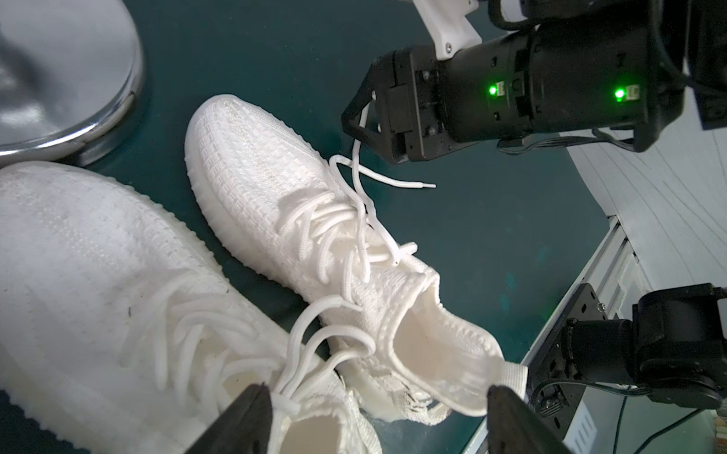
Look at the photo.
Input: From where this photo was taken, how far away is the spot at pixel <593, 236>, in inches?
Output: The depth is 18.3 inches.
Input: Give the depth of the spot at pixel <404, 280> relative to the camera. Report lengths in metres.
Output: Approximately 0.170 metres.
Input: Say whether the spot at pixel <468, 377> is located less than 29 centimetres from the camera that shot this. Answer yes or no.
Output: yes
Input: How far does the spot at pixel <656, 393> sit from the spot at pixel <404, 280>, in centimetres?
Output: 28.4 centimetres
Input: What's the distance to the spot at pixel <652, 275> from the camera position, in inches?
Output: 21.2 inches, roughly.
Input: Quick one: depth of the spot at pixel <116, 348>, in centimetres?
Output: Approximately 13.9 centimetres.
